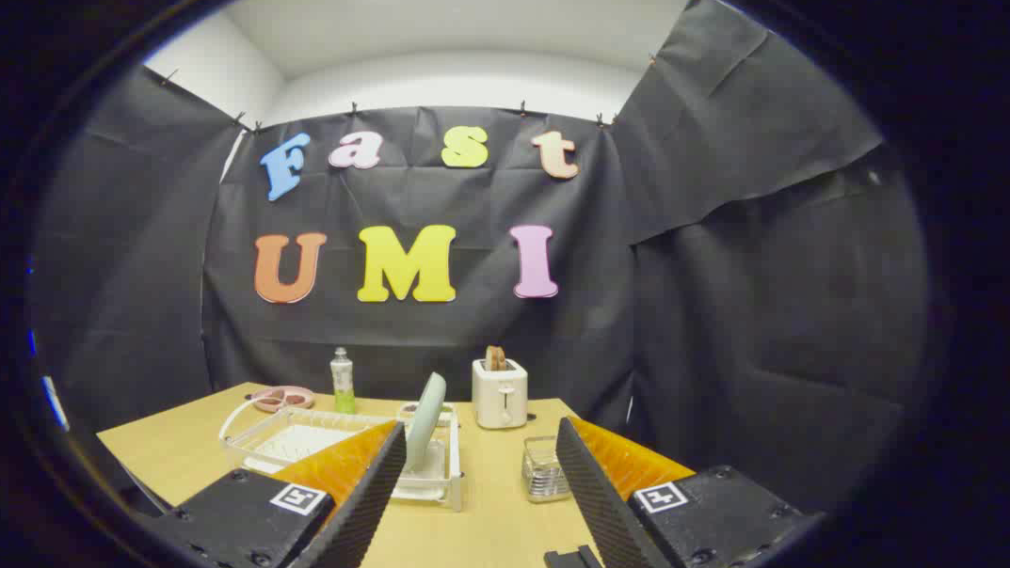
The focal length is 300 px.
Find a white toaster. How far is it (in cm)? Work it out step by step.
Pixel: (499, 392)
Edge pixels: (472, 394), (526, 392)
Size in pixels = √((526 - 472)² + (394 - 392)²) = 54 px
True size ≈ 12.9 cm
Depth = focal length · true size / size in pixels = 300 · 12.9 / 54 = 71.7 cm
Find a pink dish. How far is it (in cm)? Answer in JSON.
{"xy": [283, 398], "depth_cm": 73.6}
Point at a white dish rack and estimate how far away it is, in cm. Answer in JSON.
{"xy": [316, 434], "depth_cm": 52.6}
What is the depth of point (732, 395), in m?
0.53
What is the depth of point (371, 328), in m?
1.02
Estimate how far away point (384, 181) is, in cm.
106.7
